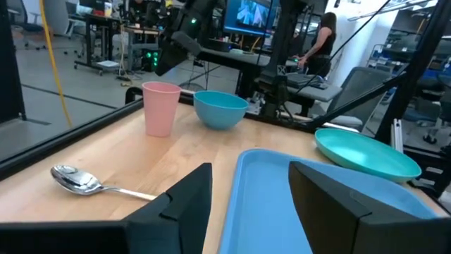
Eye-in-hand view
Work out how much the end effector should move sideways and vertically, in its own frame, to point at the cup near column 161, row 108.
left 15.2cm, then down 6.8cm
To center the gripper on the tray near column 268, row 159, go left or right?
right
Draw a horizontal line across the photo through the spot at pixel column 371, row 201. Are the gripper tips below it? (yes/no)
no
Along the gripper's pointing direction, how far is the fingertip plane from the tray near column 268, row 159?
approx. 34.9cm
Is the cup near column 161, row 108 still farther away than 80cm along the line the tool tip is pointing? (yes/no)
no
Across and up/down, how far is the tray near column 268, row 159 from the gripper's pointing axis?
right 7.7cm, then down 17.5cm
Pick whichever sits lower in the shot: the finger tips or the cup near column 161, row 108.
the finger tips
